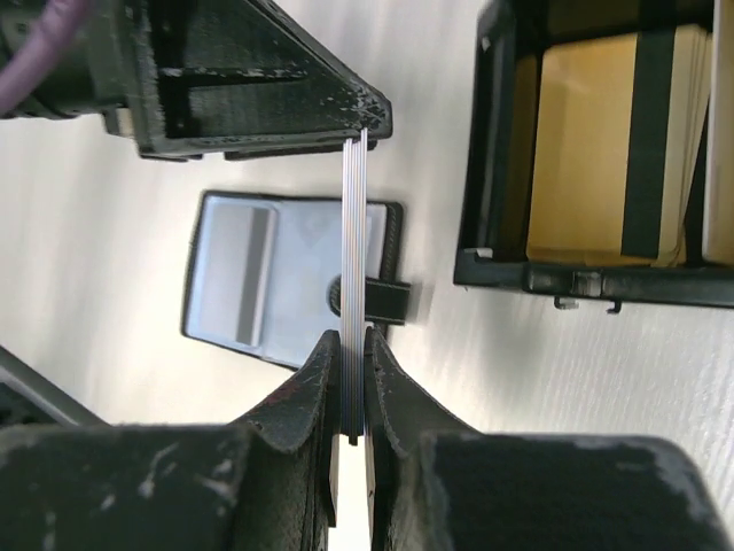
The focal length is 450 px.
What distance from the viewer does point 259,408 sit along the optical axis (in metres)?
0.084

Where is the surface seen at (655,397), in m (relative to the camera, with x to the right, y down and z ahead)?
(0.117, 0.048, 0.180)

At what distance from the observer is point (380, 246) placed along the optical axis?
0.241 meters

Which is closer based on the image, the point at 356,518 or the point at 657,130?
the point at 356,518

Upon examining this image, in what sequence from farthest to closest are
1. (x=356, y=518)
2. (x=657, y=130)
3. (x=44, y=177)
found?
(x=44, y=177) > (x=657, y=130) > (x=356, y=518)

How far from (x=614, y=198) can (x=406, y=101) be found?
0.122m

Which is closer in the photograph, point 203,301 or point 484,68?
point 484,68

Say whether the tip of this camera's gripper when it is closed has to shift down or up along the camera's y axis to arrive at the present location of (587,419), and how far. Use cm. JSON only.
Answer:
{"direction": "down", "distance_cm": 4.0}

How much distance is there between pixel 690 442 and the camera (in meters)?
0.173

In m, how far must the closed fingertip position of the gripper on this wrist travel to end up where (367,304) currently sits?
0.084

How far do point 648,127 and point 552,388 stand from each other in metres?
0.113

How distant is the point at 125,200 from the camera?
36.9cm

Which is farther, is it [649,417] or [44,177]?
[44,177]

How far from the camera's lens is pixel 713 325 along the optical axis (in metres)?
0.172

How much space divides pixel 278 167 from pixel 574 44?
178 mm

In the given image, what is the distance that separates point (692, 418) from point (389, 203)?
6.44 inches

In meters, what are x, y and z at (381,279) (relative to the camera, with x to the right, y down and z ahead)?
(0.008, 0.000, 0.237)

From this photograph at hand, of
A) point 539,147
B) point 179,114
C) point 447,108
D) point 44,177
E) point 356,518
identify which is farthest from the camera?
point 44,177

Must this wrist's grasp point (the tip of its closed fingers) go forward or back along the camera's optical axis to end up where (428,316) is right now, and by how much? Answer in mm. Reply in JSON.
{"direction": "forward", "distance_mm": 82}

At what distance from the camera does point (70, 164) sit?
1.373 feet

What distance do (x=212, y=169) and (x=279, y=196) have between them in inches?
2.75

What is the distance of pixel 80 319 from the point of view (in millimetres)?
392

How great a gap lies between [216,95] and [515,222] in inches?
4.84

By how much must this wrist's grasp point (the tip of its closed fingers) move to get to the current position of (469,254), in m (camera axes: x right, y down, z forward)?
(0.045, -0.030, 0.032)

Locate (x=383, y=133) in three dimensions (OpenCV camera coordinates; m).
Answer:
(0.006, -0.053, 0.164)

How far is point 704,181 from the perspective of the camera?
6.28 inches

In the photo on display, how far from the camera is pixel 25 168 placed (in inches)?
18.18
